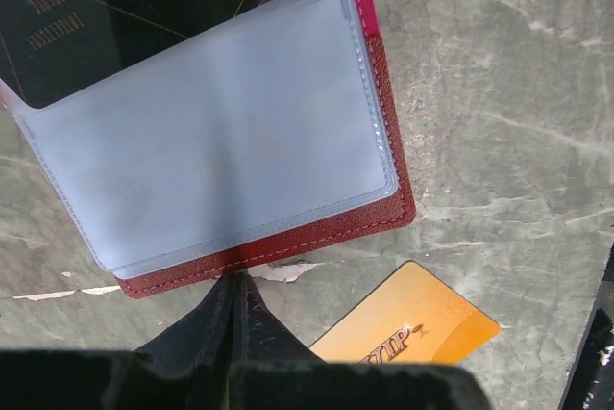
To set a cup at the far left of the pair in the image, next to which object should it go, the orange-gold card at column 412, row 324 or the dark card at column 53, row 43?
the dark card
Suppose a cable pulls the dark card at column 53, row 43 and the orange-gold card at column 412, row 324 toward the lens at the same speed. Does the dark card at column 53, row 43 arrive first?
yes
For the orange-gold card at column 412, row 324 and the dark card at column 53, row 43 to be equally far from the camera by moving only the orange-gold card at column 412, row 324, should the orange-gold card at column 412, row 324 go toward the camera or away from the camera?
toward the camera
Numbering the items starting from the image's left edge, which gets number 1, the dark card at column 53, row 43 or the orange-gold card at column 412, row 324?
the dark card
